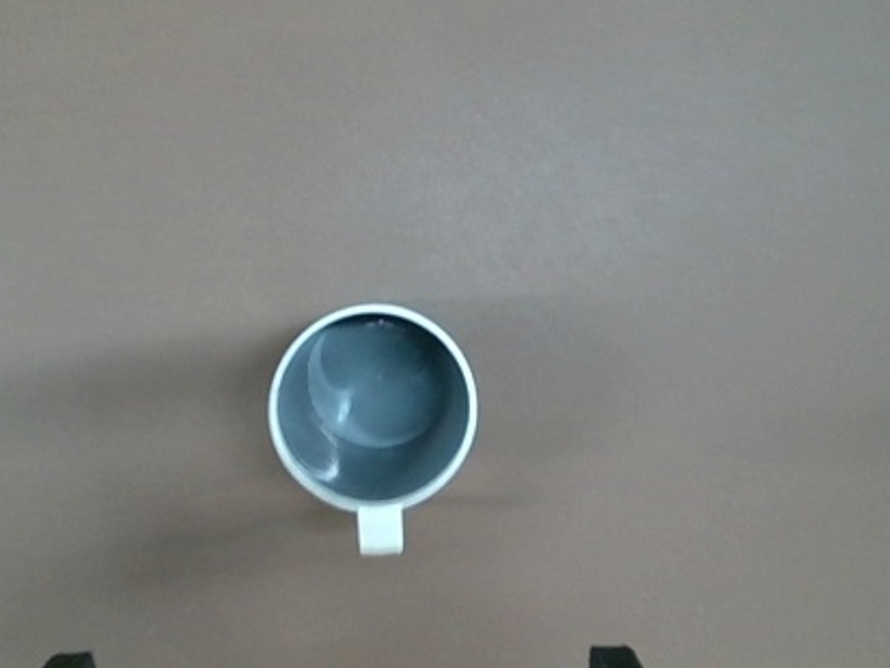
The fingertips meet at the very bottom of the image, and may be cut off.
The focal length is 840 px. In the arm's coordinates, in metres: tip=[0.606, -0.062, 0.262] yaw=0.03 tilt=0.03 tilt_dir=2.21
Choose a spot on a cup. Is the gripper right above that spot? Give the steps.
Cup: at (373, 391)
Spot straight below the gripper: (383, 435)
Error right in the picture ≈ -0.005 m
Error up in the picture ≈ 0.022 m
Picture right, in the arm's axes = (cos(yaw), sin(yaw)) = (cos(0.03), sin(0.03)) = (1.000, 0.030)
Picture up, in the arm's axes = (-sin(yaw), cos(yaw)) = (-0.030, 1.000)
Move = error right × picture right + error up × picture up = -0.005 × (1.000, 0.030) + 0.022 × (-0.030, 1.000) = (-0.006, 0.022) m
Goal = tip + move = (0.606, -0.062) + (-0.006, 0.022) = (0.600, -0.040) m
Distance to move = √((-0.006)² + 0.022²) = 0.023 m
Lined up (within 0.02 m)? 0.023 ≥ 0.02, so no
